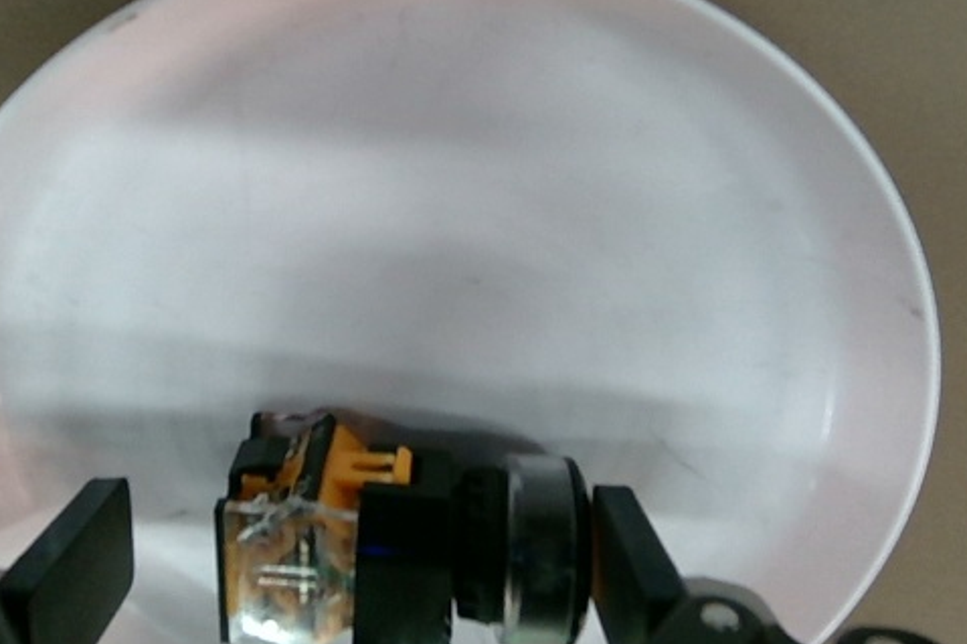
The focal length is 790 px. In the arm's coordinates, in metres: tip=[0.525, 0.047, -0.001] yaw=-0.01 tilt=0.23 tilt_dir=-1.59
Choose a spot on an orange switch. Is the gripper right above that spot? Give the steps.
Orange switch: at (403, 557)
Where the gripper would land: (368, 503)
Offset right in the picture ≈ 0.008 m
Offset up in the picture ≈ 0.011 m (measured in the arm's xy plane; from this camera angle, the point appears below the landing spot)
Picture right, in the arm's axes = (cos(yaw), sin(yaw)) = (cos(-0.01), sin(-0.01)) = (1.000, -0.010)
Picture up, in the arm's axes = (-sin(yaw), cos(yaw)) = (0.010, 1.000)
Move = offset right · picture right + offset up · picture up = 0.008 · (1.000, -0.010) + 0.011 · (0.010, 1.000) = (0.008, 0.011) m
Target = tip + move = (0.525, 0.047) + (0.008, 0.011) = (0.533, 0.058) m
Distance to move = √(0.008² + 0.011²) = 0.014 m
Lined up (within 0.02 m)? 0.014 < 0.02, so yes
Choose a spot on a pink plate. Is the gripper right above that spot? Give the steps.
Pink plate: at (417, 175)
Where the gripper would land: (368, 503)
Offset right in the picture ≈ 0.011 m
Offset up in the picture ≈ 0.072 m
Picture right, in the arm's axes = (cos(yaw), sin(yaw)) = (cos(-0.01), sin(-0.01)) = (1.000, -0.010)
Picture up, in the arm's axes = (-sin(yaw), cos(yaw)) = (0.010, 1.000)
Move = offset right · picture right + offset up · picture up = 0.011 · (1.000, -0.010) + 0.072 · (0.010, 1.000) = (0.012, 0.072) m
Target = tip + move = (0.525, 0.047) + (0.012, 0.072) = (0.537, 0.119) m
Distance to move = √(0.012² + 0.072²) = 0.073 m
Lined up (within 0.02 m)? 0.073 ≥ 0.02, so no
